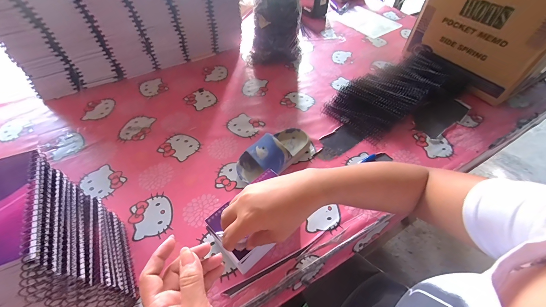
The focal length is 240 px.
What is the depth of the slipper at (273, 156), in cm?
48.8
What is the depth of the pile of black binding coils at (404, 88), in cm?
61.8
